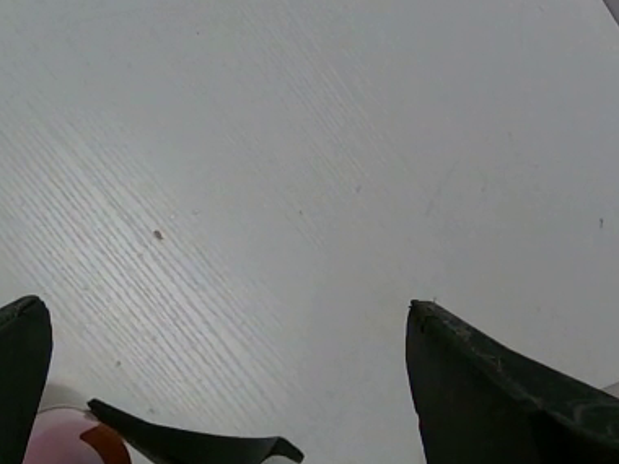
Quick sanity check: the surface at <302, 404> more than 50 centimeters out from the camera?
nope
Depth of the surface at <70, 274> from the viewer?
The surface at <70, 274> lies at roughly 35.3 centimeters from the camera.
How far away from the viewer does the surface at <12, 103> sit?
The distance from the camera to the surface at <12, 103> is 34.9 centimeters.
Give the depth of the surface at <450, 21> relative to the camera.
The surface at <450, 21> sits 53.1 centimeters from the camera.
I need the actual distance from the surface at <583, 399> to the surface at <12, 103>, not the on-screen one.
The direct distance between the surface at <583, 399> and the surface at <12, 103> works out to 34.5 centimeters.
